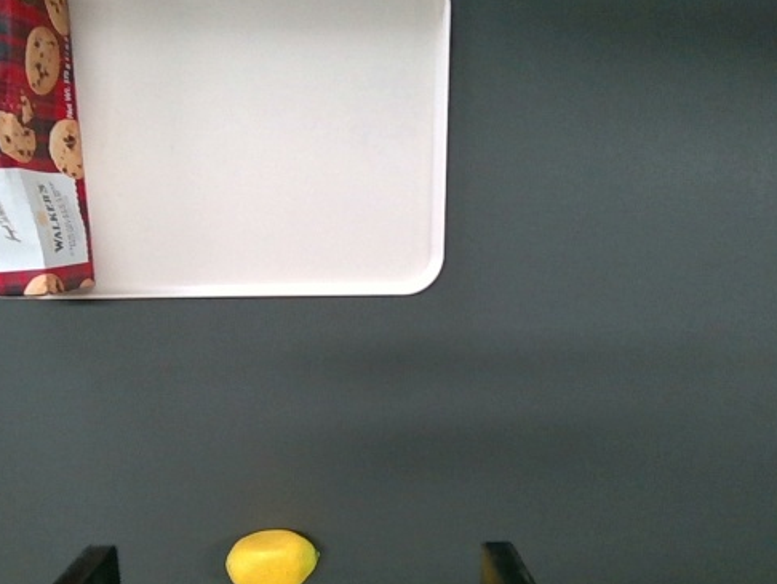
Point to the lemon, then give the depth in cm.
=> [270, 560], 56.5 cm
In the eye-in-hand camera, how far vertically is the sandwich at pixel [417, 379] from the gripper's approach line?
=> I don't see a sandwich.
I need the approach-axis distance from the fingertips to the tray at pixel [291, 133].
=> about 38.9 cm
